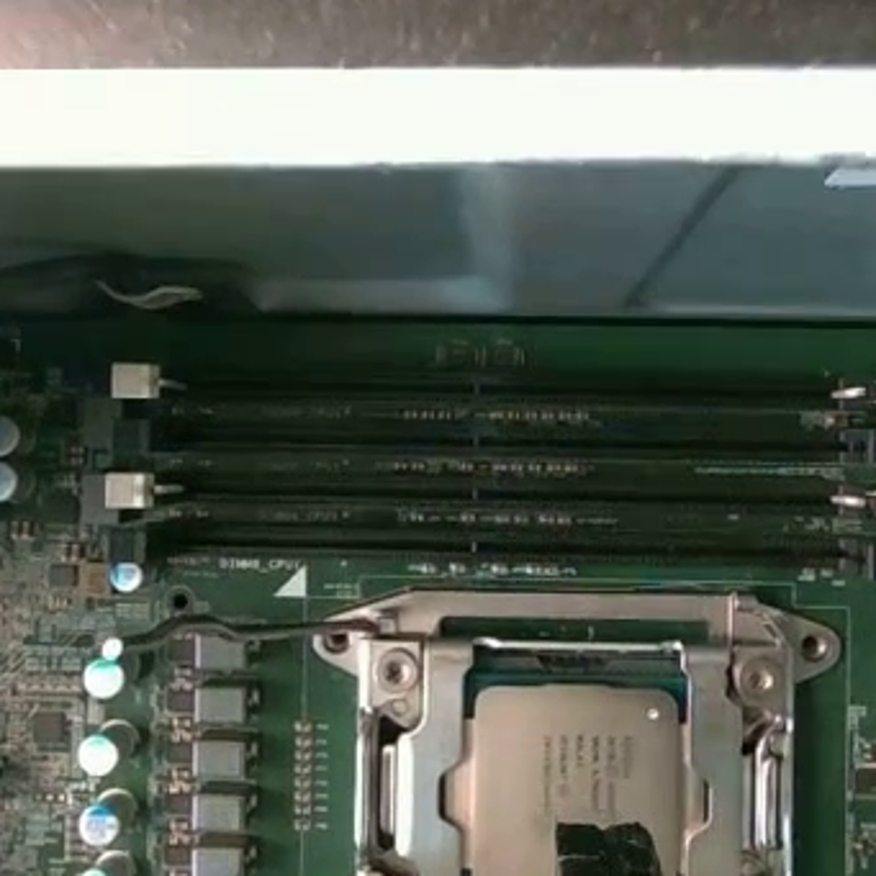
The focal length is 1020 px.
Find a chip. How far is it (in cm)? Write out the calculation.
Pixel: (592, 756)
Endpoints: (450, 798), (687, 798)
Apparent span = 687 - 450 = 237 px
True span ≈ 4.4 cm
Depth = focal length * true span / apparent span = 1020 * 4.4 / 237 = 18.9 cm
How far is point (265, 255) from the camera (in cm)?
16.6
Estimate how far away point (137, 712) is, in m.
0.20
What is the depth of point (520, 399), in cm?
19.9
